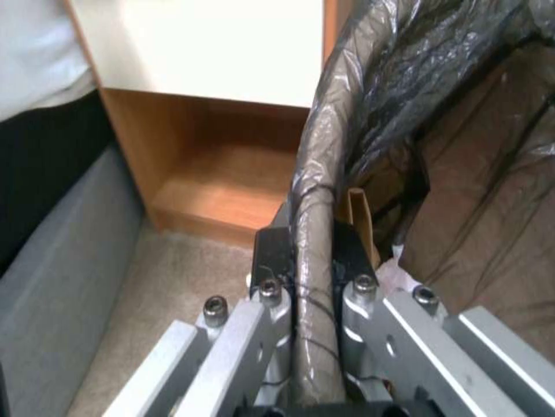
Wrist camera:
Tell me which of pixel (154, 61) and the trash bin seen at (346, 133) sits nearer to the lens. Answer in a sentence.
The trash bin seen at (346, 133) is closest.
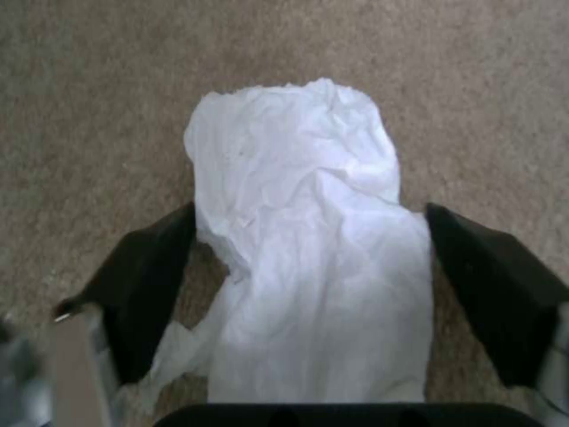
Tell me which of pixel (203, 273) and pixel (145, 325) sits nearer to the lens. Answer in a sentence.
Pixel (145, 325) is closest.
